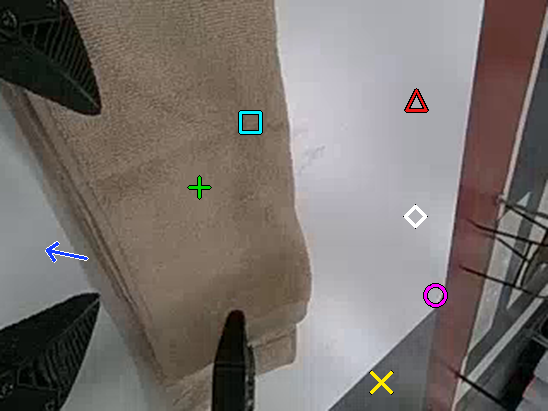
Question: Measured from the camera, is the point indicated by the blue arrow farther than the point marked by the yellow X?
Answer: Nope

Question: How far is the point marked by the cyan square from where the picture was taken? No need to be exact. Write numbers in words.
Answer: Eleven inches

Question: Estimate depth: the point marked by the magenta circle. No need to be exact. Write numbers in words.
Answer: Twenty-nine inches

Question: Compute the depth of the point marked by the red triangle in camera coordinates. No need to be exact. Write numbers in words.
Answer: Eighteen inches

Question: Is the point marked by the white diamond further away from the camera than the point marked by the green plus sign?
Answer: Yep

